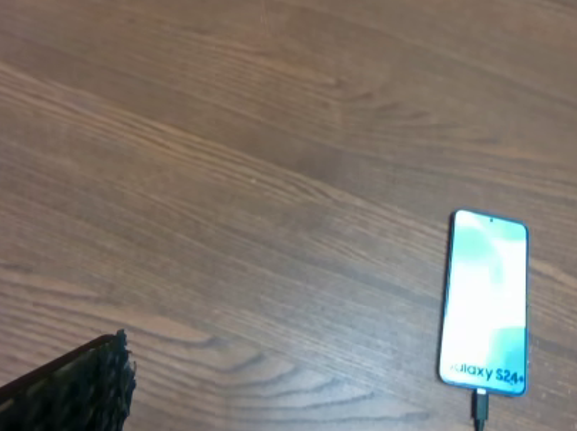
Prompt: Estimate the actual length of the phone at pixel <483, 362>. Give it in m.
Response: 0.155 m

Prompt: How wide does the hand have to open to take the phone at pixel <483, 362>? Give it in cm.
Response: 7.5 cm

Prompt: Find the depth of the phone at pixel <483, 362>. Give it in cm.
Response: 38.9 cm

